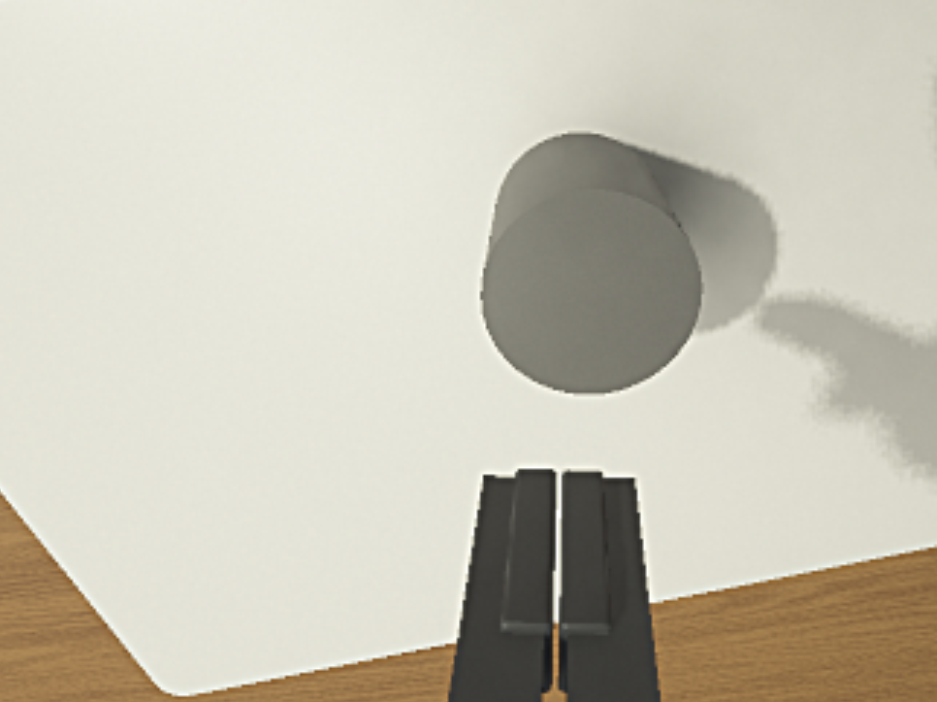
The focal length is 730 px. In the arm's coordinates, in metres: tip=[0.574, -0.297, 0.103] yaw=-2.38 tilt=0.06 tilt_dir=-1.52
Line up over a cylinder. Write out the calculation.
Cylinder: at (586, 269)
Going straight down, the gripper lands at: (552, 315)
Gap right in the image ≈ 0.008 m
Gap up in the image ≈ 0.013 m
Image right, in the arm's axes = (cos(yaw), sin(yaw)) = (cos(-2.38), sin(-2.38)) = (-0.724, -0.690)
Image up, in the arm's axes = (-sin(yaw), cos(yaw)) = (0.690, -0.724)
Move = gap right · image right + gap up · image up = 0.008 · (-0.724, -0.690) + 0.013 · (0.690, -0.724) = (0.003, -0.015) m
New position = tip + move = (0.574, -0.297) + (0.003, -0.015) = (0.577, -0.312) m
Length of the move = √(0.003² + (-0.015)²) = 0.015 m
Lined up to begin with (within 0.02 m)? 0.015 < 0.02, so yes
